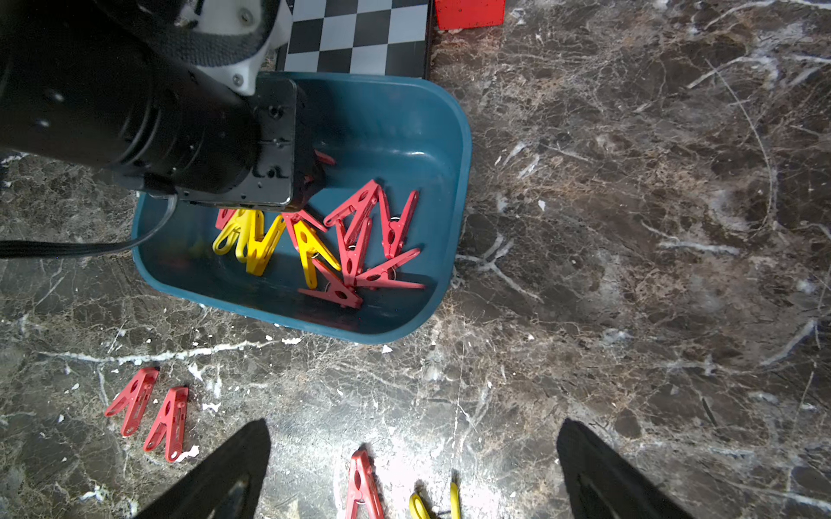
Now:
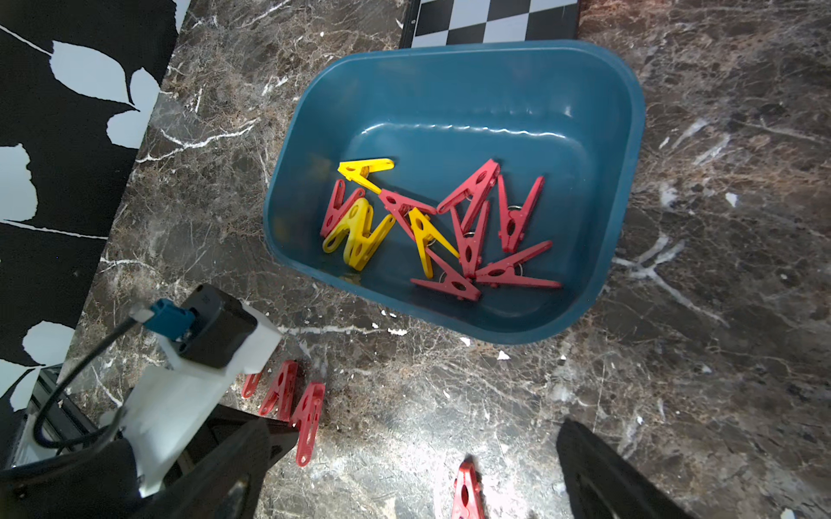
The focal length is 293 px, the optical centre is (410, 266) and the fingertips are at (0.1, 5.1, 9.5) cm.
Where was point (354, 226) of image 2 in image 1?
[245, 229]
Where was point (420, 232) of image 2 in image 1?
[304, 245]
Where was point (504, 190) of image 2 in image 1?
[385, 205]
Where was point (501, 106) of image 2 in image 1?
[375, 129]
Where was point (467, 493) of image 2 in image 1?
[359, 477]
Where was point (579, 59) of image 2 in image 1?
[425, 95]
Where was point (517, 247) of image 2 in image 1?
[396, 253]
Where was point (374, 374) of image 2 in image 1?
[271, 385]
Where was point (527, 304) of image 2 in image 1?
[402, 302]
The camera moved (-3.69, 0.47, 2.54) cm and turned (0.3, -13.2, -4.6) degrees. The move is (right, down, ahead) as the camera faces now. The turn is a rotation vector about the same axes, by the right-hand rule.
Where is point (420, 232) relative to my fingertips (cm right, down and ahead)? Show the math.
In image 1: (304, 245)
Lens distortion: small
Without the rotation = (304, 245) rotated by (-0.3, 13.2, 4.6) degrees = (377, 242)
Shift in x = 377 − 420 = -43 px
Pixels from centre = 377 − 410 = -33 px
Depth = (focal length × move right − pixels from centre × move ahead) ÷ shift = (293 × (-3.69) − (-33) × 2.54) ÷ (-43) = (-1081.17 − (-83.82)) ÷ (-43) = -997.35 ÷ (-43) = 23.2 cm
Right of the camera ≈ 0.7 cm
Down from the camera ≈ -2.5 cm
Offset = (right, down, depth) − fingertips = (0.7, -2.5, 23.2) − (0.1, 5.1, 9.5) = (0.6, -7.6, 13.7) cm
Between the fingers? no
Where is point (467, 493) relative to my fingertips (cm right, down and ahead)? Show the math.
In image 1: (359, 477)
Lens distortion: small
Without the rotation = (359, 477) rotated by (-0.3, 13.2, 4.6) degrees = (410, 473)
Shift in x = 410 − 467 = -57 px
Pixels from centre = 410 − 410 = 0 px
Depth = (focal length × move right − pixels from centre × move ahead) ÷ shift = (293 × (-3.69) − 0 × 2.54) ÷ (-57) = (-1081.17 − 0) ÷ (-57) = -1081.17 ÷ (-57) = 19.0 cm
Right of the camera ≈ 3.7 cm
Down from the camera ≈ 13.8 cm
Offset = (right, down, depth) − fingertips = (3.7, 13.8, 19.0) − (0.1, 5.1, 9.5) = (3.6, 8.7, 9.5) cm
Between the fingers? no
